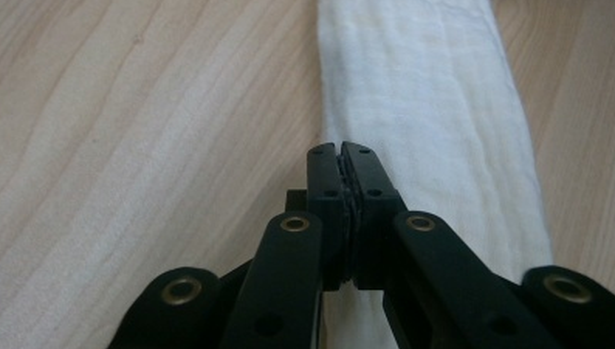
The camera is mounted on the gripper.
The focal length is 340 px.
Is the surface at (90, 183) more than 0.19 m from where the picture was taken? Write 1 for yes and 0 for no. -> 0
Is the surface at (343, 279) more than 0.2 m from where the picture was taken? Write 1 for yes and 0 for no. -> 0
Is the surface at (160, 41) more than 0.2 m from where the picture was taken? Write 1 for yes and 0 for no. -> 0
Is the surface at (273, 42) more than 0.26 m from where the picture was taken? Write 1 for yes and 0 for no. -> 0
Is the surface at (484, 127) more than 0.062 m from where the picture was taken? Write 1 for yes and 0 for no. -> 1
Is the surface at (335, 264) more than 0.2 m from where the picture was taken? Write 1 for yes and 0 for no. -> 0
